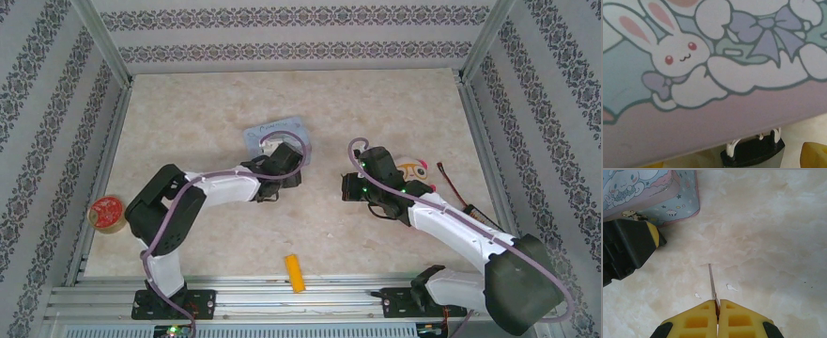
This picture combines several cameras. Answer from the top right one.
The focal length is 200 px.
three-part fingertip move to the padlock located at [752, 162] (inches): right 0.4, down 0.1, back 0.1
